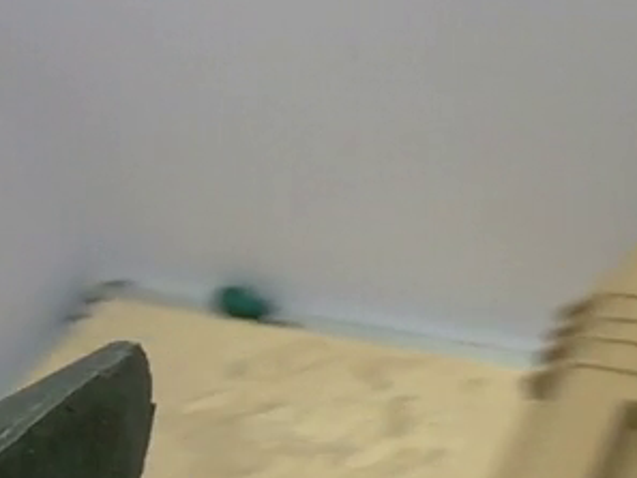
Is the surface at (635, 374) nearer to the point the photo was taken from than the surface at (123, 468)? no
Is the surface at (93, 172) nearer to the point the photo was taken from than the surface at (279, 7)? no
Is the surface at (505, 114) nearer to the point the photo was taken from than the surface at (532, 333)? yes
